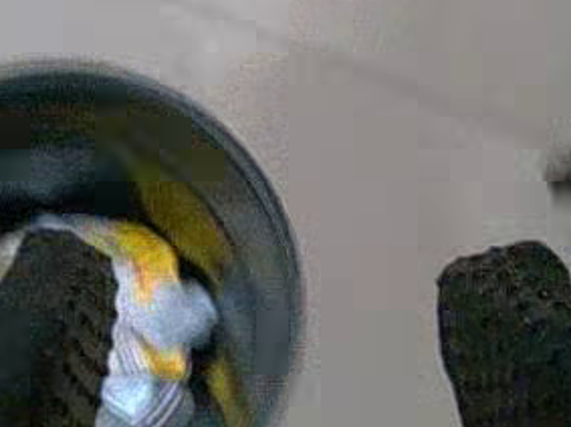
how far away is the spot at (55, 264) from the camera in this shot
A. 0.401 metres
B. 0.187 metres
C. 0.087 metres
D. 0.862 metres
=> C.
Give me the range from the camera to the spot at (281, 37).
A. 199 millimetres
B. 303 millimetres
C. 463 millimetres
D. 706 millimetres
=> D.
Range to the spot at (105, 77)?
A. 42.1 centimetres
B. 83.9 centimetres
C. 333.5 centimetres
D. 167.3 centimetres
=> A.
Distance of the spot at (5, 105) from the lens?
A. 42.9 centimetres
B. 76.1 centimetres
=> A.
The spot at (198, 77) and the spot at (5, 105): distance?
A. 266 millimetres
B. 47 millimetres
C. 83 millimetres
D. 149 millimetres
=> A.
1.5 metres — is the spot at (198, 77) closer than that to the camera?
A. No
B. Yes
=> B.
